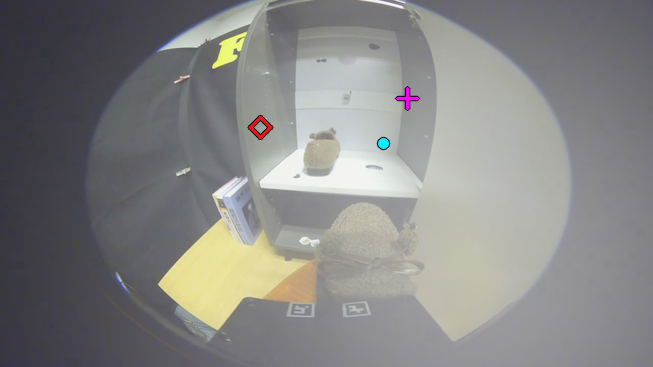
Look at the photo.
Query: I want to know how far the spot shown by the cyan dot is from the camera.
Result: 51.5 cm.
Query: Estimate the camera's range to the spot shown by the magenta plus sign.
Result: 35.7 cm.
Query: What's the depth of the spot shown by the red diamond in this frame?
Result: 29.1 cm.
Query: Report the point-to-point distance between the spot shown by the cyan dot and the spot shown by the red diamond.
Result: 38.6 cm.
